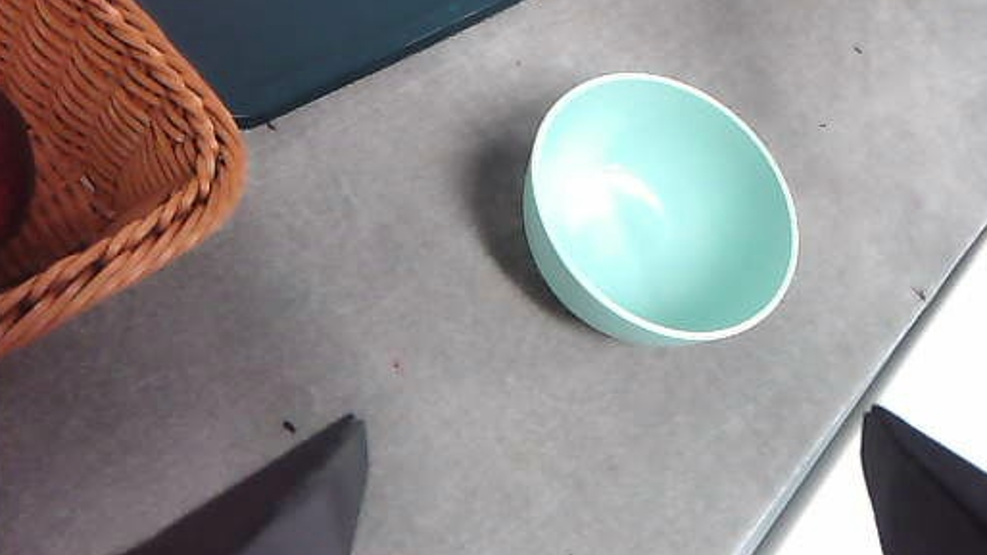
TCP lateral offset to the bowl at (655, 204) (cm; use signs: + is left): -1.7
the wicker basket at (139, 148) depth value (cm): 28.9
the wicker basket at (139, 148) side relative to gripper (left/right): left
the bowl at (655, 204) forward separation from the jaw tips along the gripper's pointing direction (cm): 28.7
